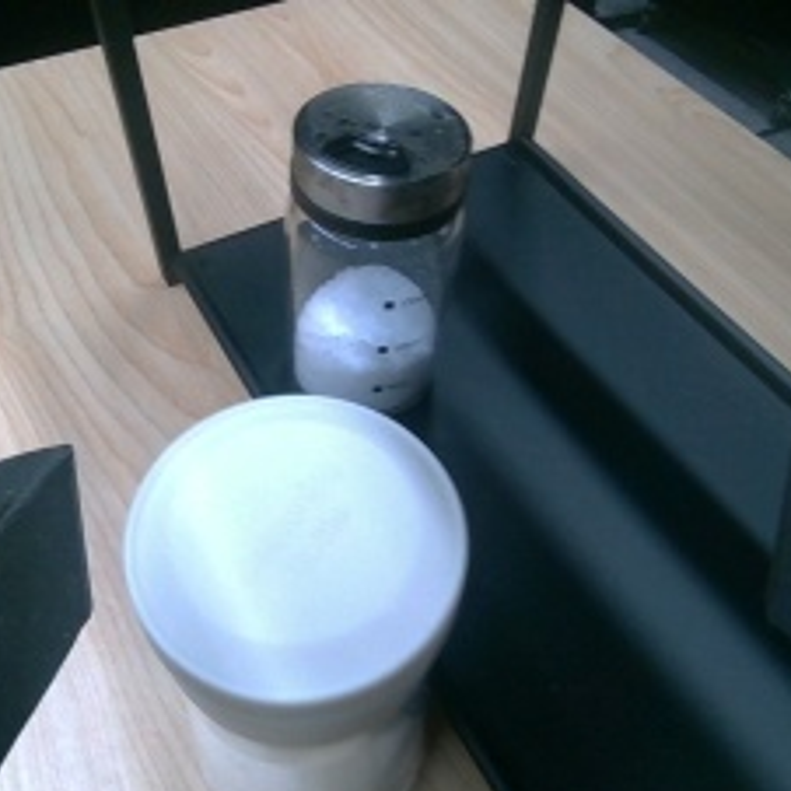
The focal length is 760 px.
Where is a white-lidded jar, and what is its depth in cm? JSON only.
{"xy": [295, 579], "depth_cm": 12.5}
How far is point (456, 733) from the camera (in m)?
0.239
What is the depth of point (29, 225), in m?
0.382
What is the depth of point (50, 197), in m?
0.396
